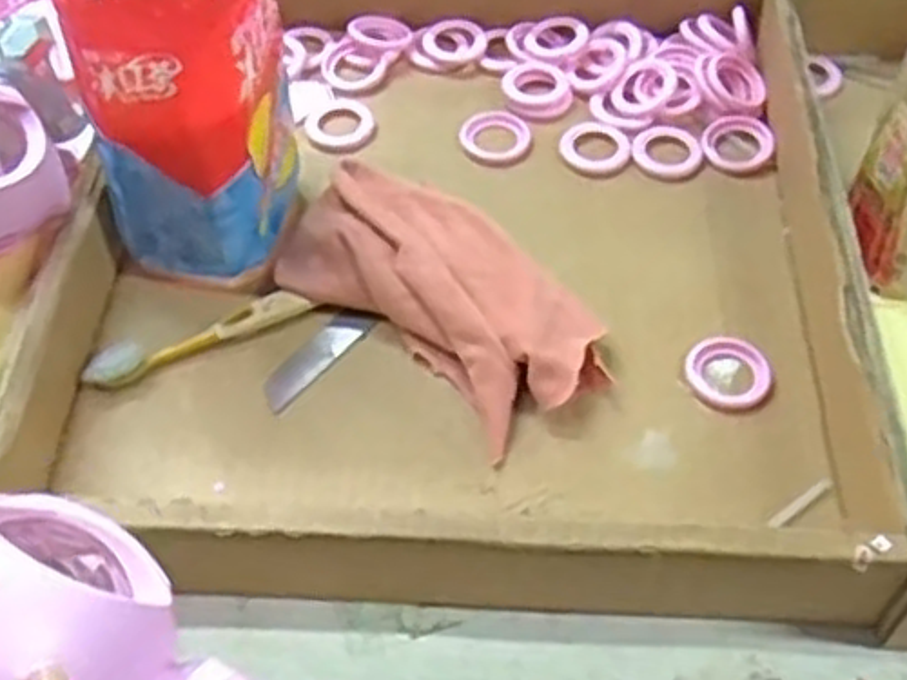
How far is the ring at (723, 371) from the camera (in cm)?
50.1
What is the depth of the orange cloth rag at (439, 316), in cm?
51.8
